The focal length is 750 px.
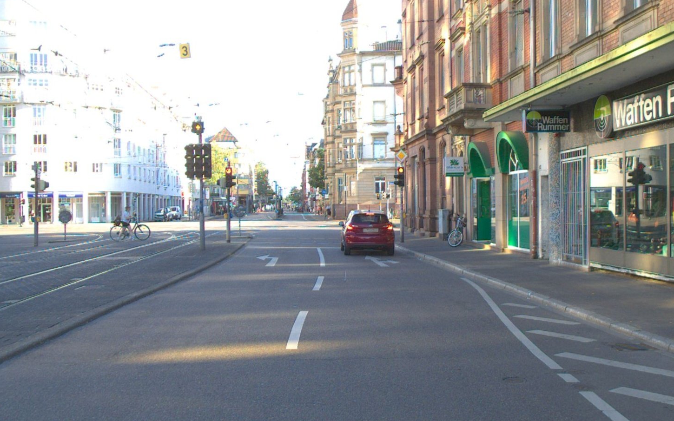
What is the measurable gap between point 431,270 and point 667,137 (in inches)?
303

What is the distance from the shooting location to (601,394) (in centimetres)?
612

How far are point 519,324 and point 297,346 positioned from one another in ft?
10.7

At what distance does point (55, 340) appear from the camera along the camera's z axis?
29.0 feet

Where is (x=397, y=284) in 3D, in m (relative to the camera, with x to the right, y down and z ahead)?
(1.25, 1.45, 15.37)

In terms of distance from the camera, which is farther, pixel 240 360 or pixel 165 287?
pixel 165 287

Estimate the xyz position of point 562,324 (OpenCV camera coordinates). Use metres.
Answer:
(3.05, 1.47, 10.04)

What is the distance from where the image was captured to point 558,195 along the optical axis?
726 inches

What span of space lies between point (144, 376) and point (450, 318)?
4826 millimetres

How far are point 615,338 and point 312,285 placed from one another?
24.4 feet

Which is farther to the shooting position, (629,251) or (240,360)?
(629,251)

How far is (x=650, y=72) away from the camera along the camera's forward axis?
1294 cm

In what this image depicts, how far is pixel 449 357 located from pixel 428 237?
27.5 m

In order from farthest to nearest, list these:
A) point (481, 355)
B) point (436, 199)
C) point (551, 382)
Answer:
1. point (436, 199)
2. point (481, 355)
3. point (551, 382)

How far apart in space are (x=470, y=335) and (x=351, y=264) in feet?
40.1

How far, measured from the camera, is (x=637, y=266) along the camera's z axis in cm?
1437

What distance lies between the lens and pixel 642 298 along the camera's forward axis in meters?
11.9

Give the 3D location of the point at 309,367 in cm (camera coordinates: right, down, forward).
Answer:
(-27, 147, 742)

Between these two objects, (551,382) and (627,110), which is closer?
(551,382)

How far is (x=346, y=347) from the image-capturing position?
8428 mm

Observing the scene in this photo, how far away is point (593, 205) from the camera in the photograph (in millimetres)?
16433

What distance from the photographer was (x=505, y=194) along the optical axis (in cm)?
2365

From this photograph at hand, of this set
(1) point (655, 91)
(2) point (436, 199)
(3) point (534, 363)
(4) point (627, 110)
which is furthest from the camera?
(2) point (436, 199)
